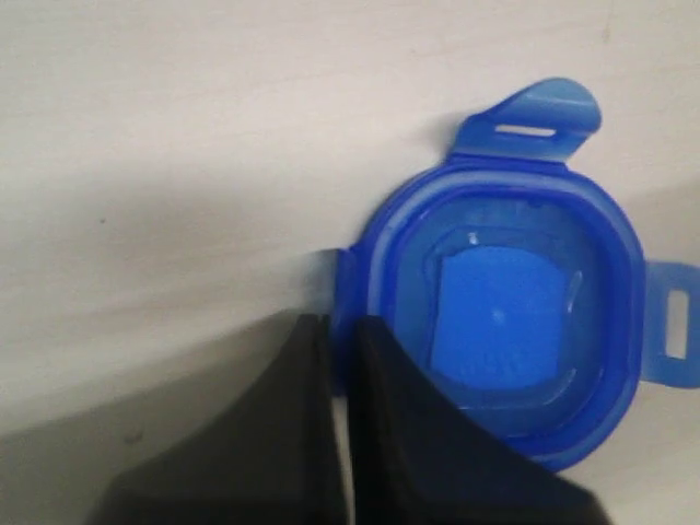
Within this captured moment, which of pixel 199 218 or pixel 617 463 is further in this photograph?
pixel 617 463

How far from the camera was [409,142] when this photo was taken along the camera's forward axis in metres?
0.139

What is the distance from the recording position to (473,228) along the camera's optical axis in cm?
14.1

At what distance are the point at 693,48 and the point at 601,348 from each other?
0.094 m

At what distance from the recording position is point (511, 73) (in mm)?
146

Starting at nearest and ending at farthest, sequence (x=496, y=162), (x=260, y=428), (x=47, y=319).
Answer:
(x=260, y=428), (x=47, y=319), (x=496, y=162)

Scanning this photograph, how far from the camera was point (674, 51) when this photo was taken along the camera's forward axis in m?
0.160

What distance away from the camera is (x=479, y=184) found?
0.452 ft

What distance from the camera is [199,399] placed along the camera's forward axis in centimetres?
12.7

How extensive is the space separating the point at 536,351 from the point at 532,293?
0.016 metres

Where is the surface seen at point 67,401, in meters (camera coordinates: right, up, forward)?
(-0.062, -0.036, 0.119)

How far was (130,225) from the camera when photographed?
122mm

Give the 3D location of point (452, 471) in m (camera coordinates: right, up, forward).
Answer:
(0.012, -0.026, 0.061)

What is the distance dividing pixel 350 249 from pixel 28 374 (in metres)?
0.076

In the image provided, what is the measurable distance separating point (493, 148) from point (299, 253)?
0.058 meters

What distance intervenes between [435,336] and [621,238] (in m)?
0.058

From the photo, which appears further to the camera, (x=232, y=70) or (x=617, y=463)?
(x=617, y=463)

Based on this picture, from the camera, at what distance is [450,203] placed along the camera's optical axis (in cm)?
13.9

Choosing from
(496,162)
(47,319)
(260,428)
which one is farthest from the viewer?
(496,162)

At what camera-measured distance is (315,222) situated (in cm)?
13.3

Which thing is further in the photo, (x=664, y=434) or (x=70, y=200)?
(x=664, y=434)

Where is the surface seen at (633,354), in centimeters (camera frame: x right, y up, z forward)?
(7.8, -3.2, 14.8)
